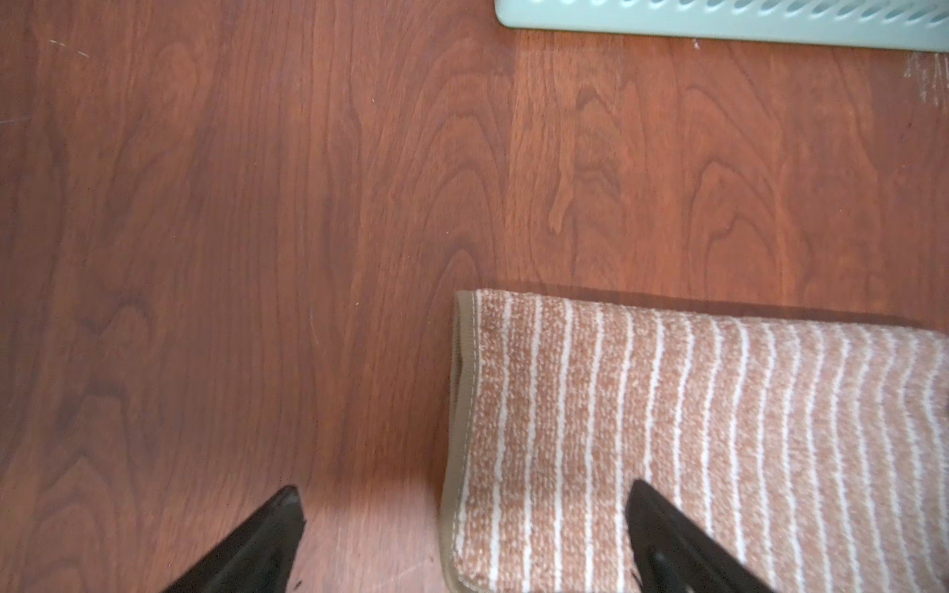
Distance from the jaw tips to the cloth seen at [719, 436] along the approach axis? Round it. 5 centimetres
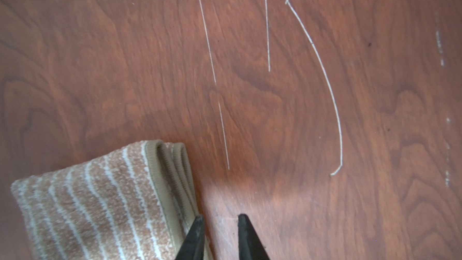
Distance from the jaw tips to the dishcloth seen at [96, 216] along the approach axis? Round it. 2 centimetres
